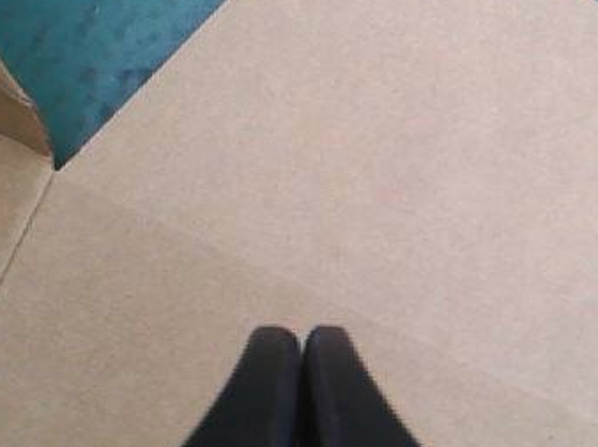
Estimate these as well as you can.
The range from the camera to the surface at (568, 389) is 227 millimetres.
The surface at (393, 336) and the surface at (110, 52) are 99 millimetres apart.
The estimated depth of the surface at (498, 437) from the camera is 226 millimetres.
